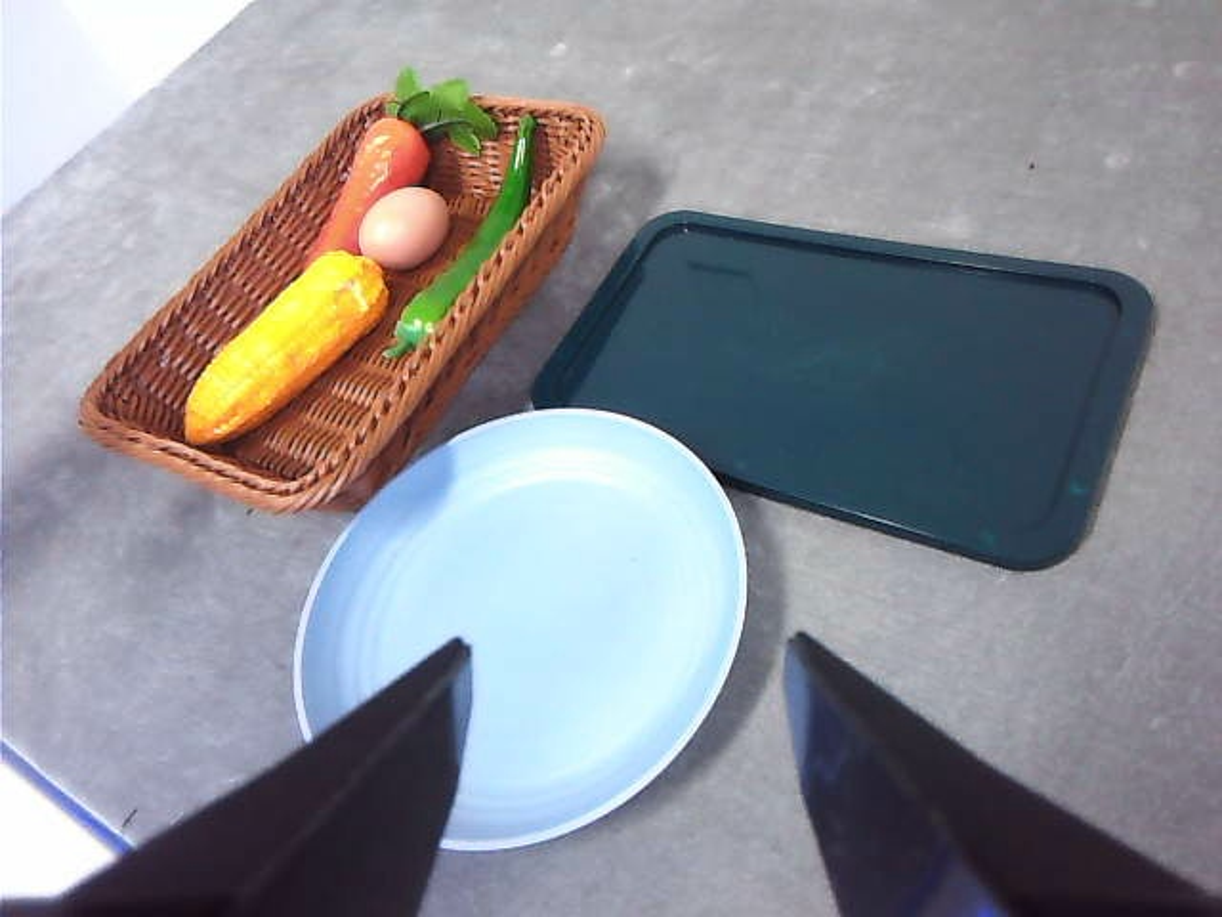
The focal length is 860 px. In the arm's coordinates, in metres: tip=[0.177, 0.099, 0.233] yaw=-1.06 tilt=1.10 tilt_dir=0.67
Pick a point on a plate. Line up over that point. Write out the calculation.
Plate: pixel (526, 612)
Going straight down, the gripper lands: below the image
Offset right in the image: about -0.110 m
Offset up in the image: about 0.139 m
Image right, in the arm's axes = (cos(yaw), sin(yaw)) = (cos(-1.06), sin(-1.06)) = (0.489, -0.872)
Image up, in the arm's axes = (-sin(yaw), cos(yaw)) = (0.872, 0.489)
Move = offset right * image right + offset up * image up = -0.110 * (0.489, -0.872) + 0.139 * (0.872, 0.489) = (0.067, 0.164) m
Target = tip + move = (0.177, 0.099) + (0.067, 0.164) = (0.244, 0.263) m
Distance to move = sqrt(0.067^2 + 0.164^2) = 0.177 m
Lined up to begin with (within 0.02 m)? 0.177 >= 0.02, so no
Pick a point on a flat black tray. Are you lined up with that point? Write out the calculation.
Flat black tray: pixel (860, 379)
Going straight down, the gripper lands: below the image
Offset right in the image: about 0.054 m
Offset up in the image: about 0.233 m
Image right, in the arm's axes = (cos(yaw), sin(yaw)) = (cos(-1.06), sin(-1.06)) = (0.489, -0.872)
Image up, in the arm's axes = (-sin(yaw), cos(yaw)) = (0.872, 0.489)
Move = offset right * image right + offset up * image up = 0.054 * (0.489, -0.872) + 0.233 * (0.872, 0.489) = (0.230, 0.067) m
Target = tip + move = (0.177, 0.099) + (0.230, 0.067) = (0.407, 0.166) m
Distance to move = sqrt(0.230^2 + 0.067^2) = 0.240 m
Lined up (within 0.02 m)? 0.240 >= 0.02, so no
